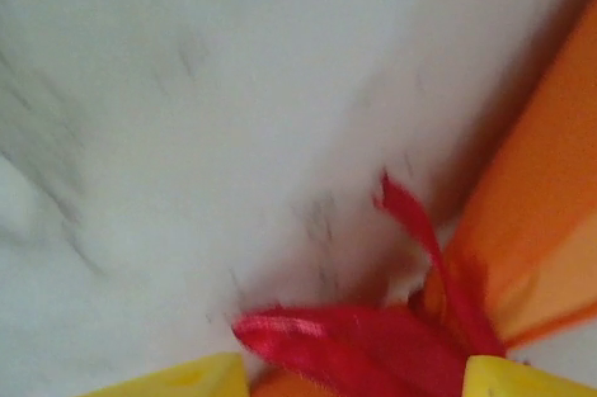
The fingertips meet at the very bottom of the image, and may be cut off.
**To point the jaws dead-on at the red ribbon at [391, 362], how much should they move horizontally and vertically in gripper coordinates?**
Right: 0.011 metres; down: 0.047 metres.

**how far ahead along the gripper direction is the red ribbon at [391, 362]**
Approximately 0.053 metres.

